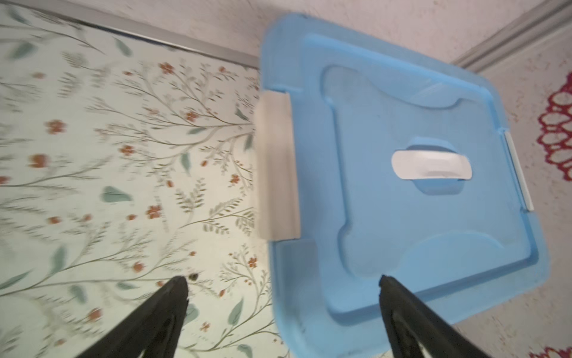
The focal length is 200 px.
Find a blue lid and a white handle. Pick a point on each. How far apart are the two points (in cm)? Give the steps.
Blue lid: at (451, 235), depth ≈ 17.9 cm
White handle: at (416, 164), depth ≈ 17.8 cm
Offset in the image plane ≈ 6.8 cm
Depth offset = 17.9 - 17.8 = 0.1 cm
Straight-line distance = √(offset in the image plane² + depth offset²) = √(6.8² + 0.1²) = 6.8 cm
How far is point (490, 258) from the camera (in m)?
0.193
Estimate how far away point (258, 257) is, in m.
0.286
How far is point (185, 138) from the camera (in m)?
0.284
